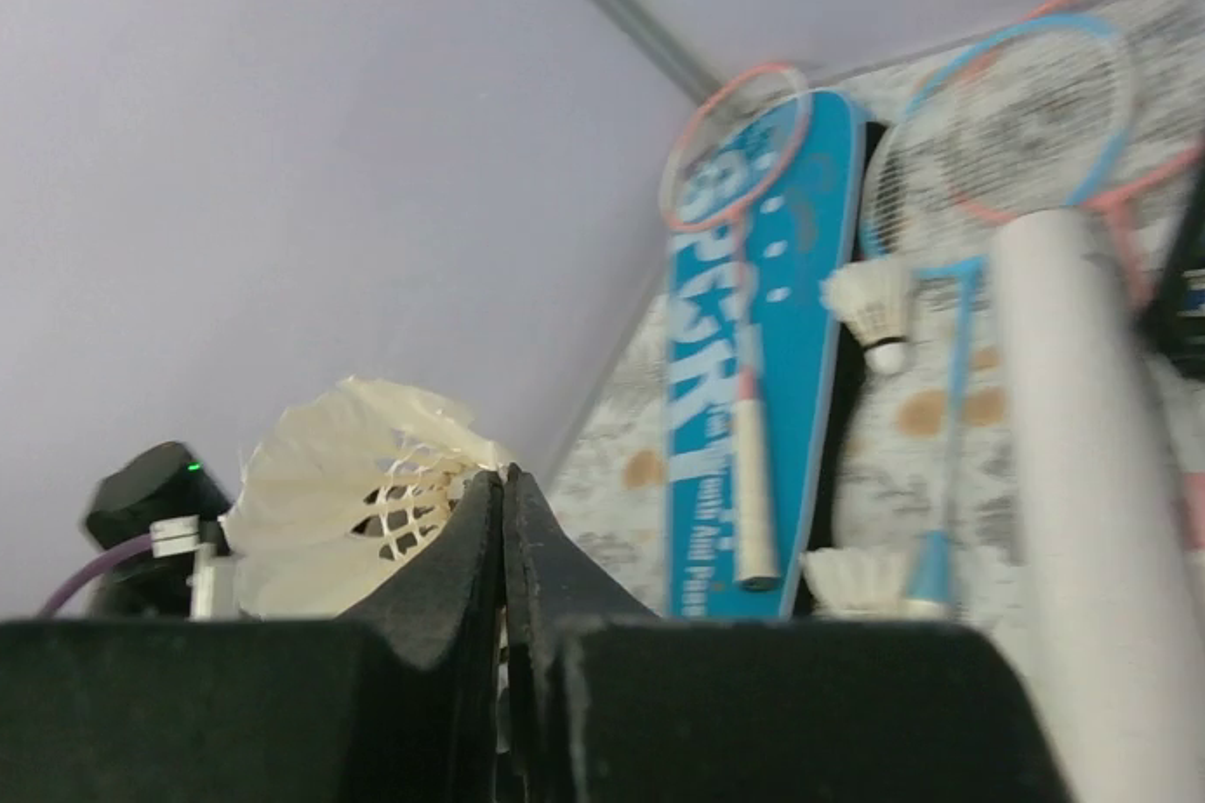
**To slide the long white tube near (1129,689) away from the centre of the photo, which side of it should I push, left or right?**
left

**If y counts upward from the bottom of the image, does min(y of the long white tube, y of the white feather shuttlecock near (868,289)) equal the y of the long white tube?**
yes

**Would the long white tube need a longer hook than the white feather shuttlecock to pull it in to the camera?**
no

**If the long white tube and the white feather shuttlecock were towed in a line straight toward the camera, would the long white tube be in front?**
yes

